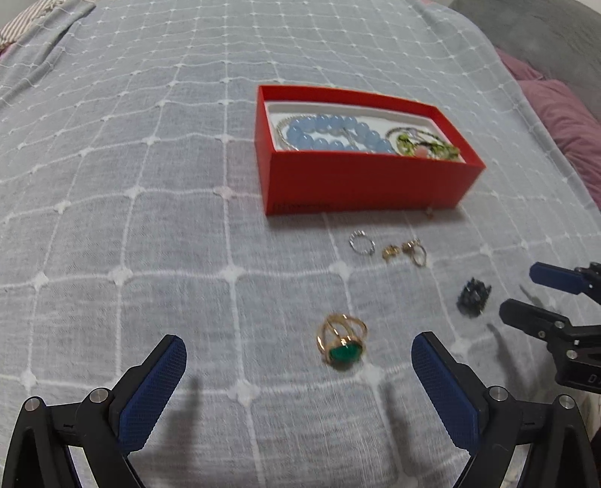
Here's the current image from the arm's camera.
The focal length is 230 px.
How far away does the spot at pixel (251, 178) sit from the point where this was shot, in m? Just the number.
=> 0.20
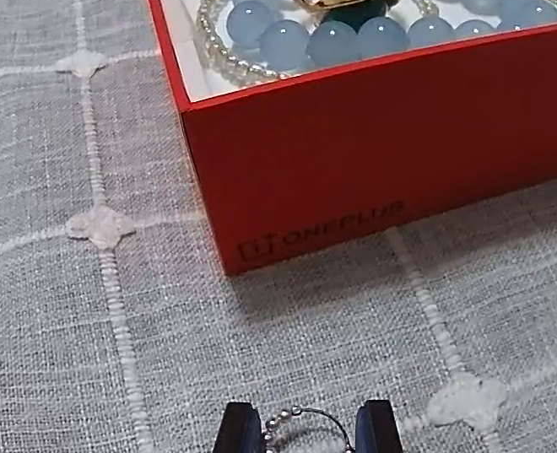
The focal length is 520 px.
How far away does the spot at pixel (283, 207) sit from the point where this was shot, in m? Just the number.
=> 0.13
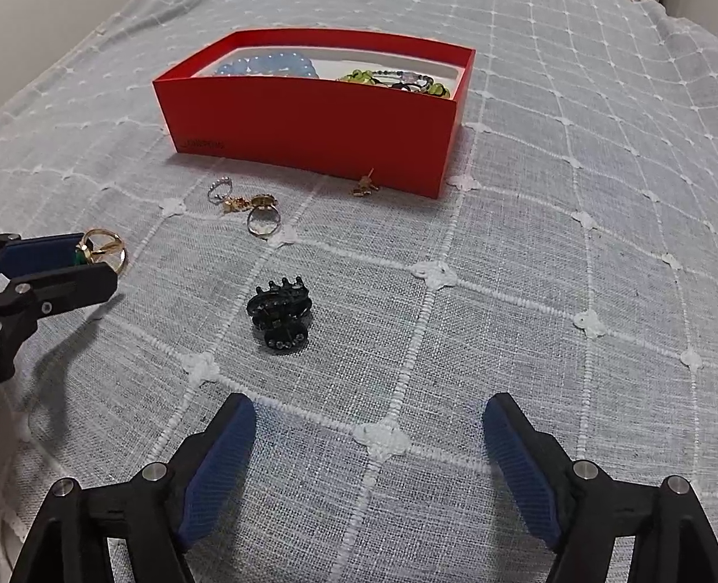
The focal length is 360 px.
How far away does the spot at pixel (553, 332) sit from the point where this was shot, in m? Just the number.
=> 0.13
